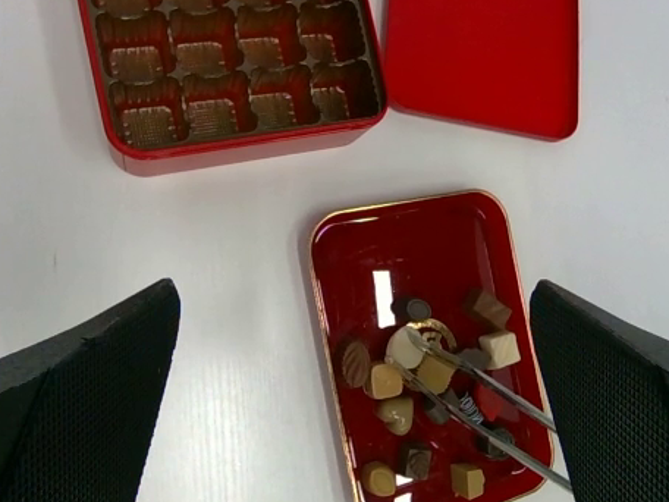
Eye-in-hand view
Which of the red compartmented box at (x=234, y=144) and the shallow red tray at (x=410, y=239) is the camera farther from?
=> The shallow red tray
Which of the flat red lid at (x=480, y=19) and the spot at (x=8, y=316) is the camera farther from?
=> The flat red lid at (x=480, y=19)
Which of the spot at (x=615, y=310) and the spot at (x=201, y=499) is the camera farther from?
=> The spot at (x=615, y=310)
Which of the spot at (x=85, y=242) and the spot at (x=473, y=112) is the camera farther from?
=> The spot at (x=473, y=112)
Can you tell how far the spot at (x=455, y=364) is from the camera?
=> Around 43.1 centimeters
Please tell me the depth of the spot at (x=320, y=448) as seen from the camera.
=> Around 41.5 centimeters
